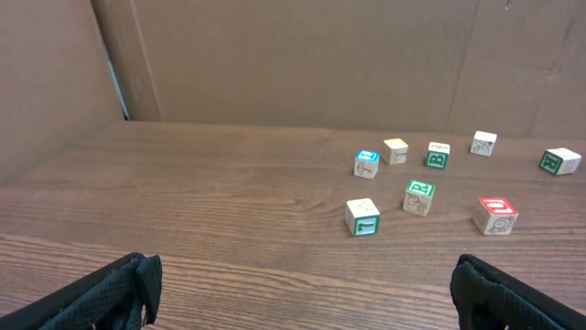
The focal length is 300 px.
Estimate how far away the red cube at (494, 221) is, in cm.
33.9
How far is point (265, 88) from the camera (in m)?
0.649
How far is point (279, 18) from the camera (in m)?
0.568
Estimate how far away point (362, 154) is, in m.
0.455
